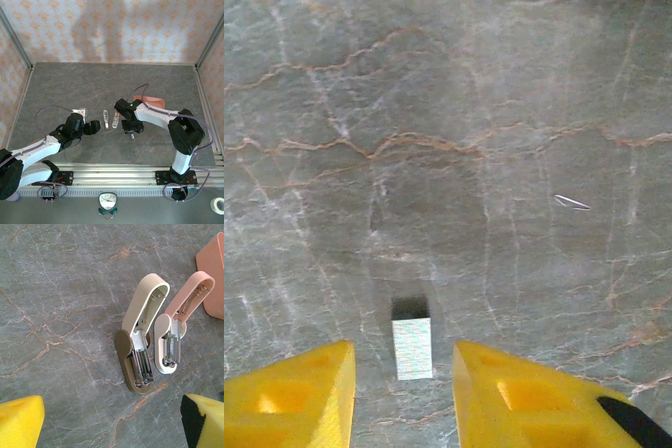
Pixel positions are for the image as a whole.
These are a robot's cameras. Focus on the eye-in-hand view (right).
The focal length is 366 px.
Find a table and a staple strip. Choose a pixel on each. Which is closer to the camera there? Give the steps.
Table: pixel (522, 140), depth ≈ 10.0 cm
Staple strip: pixel (412, 347), depth ≈ 12.4 cm
Comparison: 10.0 < 12.4
Closer to the camera: table
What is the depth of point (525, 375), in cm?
7.1
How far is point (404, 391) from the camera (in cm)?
13.6
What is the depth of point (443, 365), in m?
0.132
